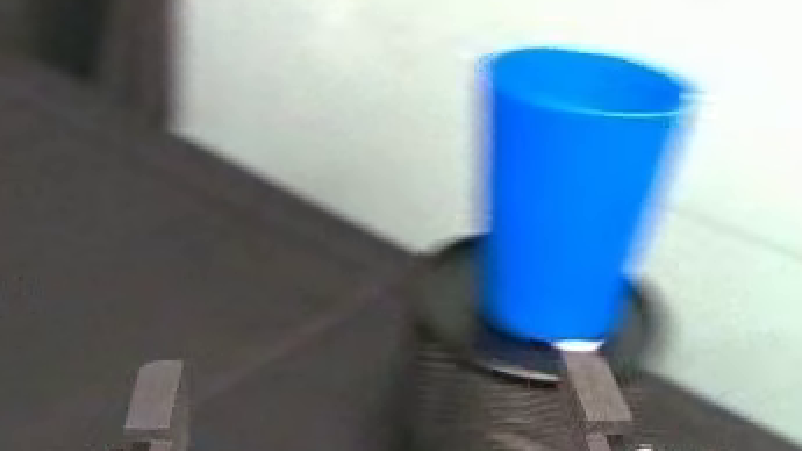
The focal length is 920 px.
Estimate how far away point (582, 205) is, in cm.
26.0
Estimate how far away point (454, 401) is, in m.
0.284
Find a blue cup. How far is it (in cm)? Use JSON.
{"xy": [582, 124], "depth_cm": 25.0}
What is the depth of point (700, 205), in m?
0.661
